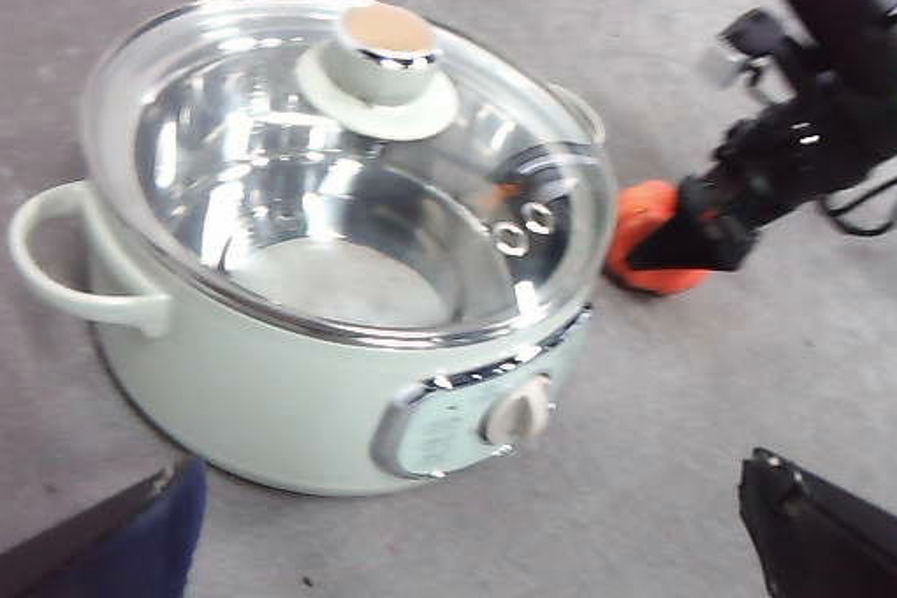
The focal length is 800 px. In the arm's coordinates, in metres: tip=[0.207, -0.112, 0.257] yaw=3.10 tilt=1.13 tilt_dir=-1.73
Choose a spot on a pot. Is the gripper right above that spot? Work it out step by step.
Pot: pixel (345, 215)
Where the gripper would land: below the picture
Error right in the picture ≈ -0.030 m
Error up in the picture ≈ 0.314 m
Picture right, in the arm's axes = (cos(yaw), sin(yaw)) = (cos(3.10), sin(3.10)) = (-0.999, 0.042)
Picture up, in the arm's axes = (-sin(yaw), cos(yaw)) = (-0.042, -0.999)
Move = error right · picture right + error up · picture up = -0.030 · (-0.999, 0.042) + 0.314 · (-0.042, -0.999) = (0.017, -0.315) m
Goal = tip + move = (0.207, -0.112) + (0.017, -0.315) = (0.224, -0.427) m
Length of the move = √(0.017² + (-0.315)²) = 0.315 m
Lined up (within 0.02 m)? 0.315 ≥ 0.02, so no
